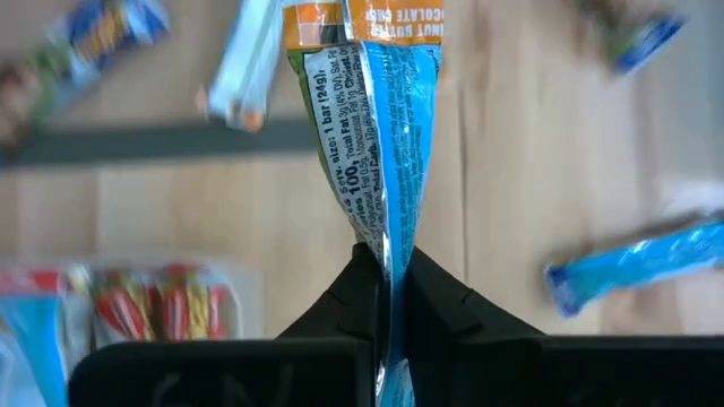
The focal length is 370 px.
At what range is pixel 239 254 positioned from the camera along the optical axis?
222 millimetres

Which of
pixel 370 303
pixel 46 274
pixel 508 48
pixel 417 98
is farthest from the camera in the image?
pixel 508 48

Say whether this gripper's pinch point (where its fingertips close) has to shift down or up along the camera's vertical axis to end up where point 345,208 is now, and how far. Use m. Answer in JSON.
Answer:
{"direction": "up", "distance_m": 0.017}

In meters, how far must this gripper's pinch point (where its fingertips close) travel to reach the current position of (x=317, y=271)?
0.124

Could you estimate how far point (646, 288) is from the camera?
239mm

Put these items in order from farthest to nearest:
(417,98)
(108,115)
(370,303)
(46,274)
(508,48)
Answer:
(508,48), (108,115), (46,274), (417,98), (370,303)

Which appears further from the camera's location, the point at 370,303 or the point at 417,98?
the point at 417,98

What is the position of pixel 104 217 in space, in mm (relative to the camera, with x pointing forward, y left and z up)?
(218, 153, -9)

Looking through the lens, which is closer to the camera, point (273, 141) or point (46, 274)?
point (46, 274)

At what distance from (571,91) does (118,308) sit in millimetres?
297

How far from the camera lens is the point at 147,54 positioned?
22.5 centimetres

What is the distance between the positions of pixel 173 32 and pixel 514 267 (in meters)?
0.260

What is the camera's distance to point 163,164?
0.222m

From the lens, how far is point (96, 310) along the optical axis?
176 mm

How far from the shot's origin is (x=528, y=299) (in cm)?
23.3

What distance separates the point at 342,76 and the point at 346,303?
52 mm

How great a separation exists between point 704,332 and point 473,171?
18.7 cm

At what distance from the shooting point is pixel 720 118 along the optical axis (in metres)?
0.249

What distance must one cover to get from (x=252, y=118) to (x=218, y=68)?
0.041m

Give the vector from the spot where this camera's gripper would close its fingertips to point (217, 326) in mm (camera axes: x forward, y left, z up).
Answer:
(85, 86, -47)

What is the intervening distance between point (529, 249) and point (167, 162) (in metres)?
0.232

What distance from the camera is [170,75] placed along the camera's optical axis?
0.225 m

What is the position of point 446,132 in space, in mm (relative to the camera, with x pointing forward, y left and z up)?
(236, -55, 45)

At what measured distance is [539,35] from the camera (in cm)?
24.4

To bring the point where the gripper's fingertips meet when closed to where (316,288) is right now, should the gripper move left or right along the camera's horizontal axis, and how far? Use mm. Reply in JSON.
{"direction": "left", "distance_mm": 37}

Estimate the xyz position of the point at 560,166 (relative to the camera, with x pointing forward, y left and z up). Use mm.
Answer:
(240, -131, 23)
